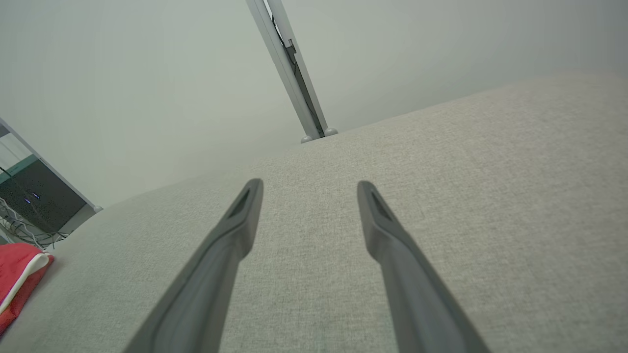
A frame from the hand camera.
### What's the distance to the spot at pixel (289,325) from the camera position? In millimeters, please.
about 175 millimeters

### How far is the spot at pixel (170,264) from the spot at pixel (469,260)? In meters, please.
about 0.304 meters

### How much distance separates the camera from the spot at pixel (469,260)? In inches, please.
about 6.5 inches

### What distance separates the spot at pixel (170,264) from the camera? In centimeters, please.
about 28.0 centimeters

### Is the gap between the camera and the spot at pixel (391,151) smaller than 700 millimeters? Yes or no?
yes

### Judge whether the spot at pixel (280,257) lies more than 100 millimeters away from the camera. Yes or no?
yes

